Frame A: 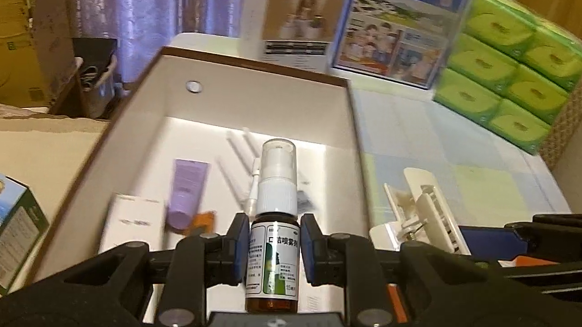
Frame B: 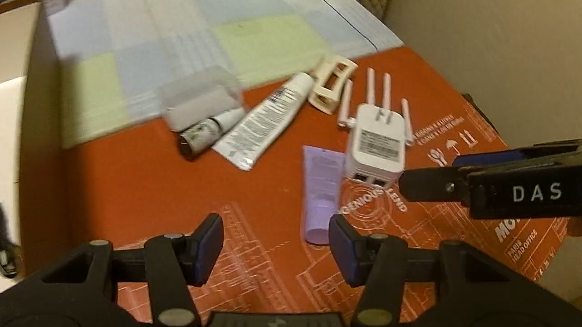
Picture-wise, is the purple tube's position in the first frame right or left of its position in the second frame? left
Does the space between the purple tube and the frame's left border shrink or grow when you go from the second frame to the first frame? shrink
